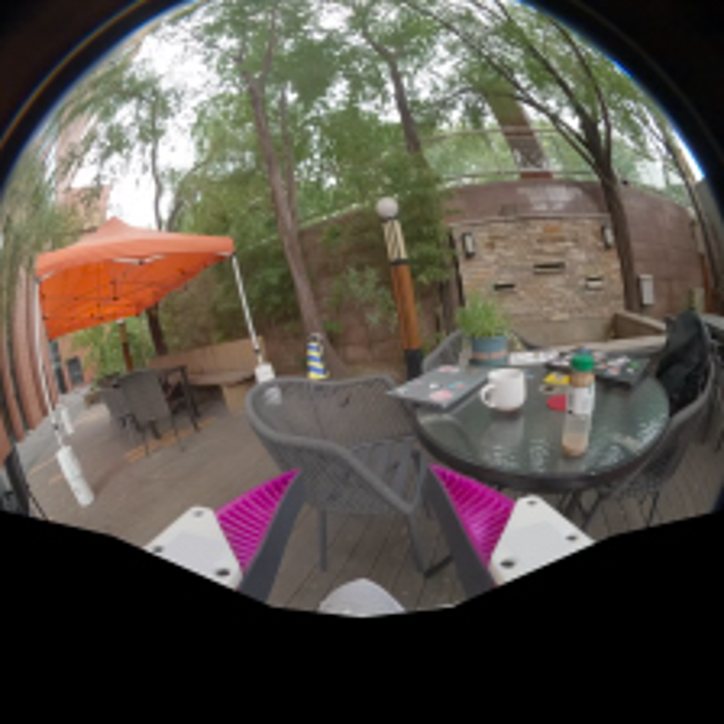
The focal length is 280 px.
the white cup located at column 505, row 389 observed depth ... 57 cm
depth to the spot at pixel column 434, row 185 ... 269 cm
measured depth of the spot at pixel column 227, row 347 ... 369 cm
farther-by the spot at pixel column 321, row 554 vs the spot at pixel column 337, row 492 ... 23 cm
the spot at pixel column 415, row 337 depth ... 292 cm
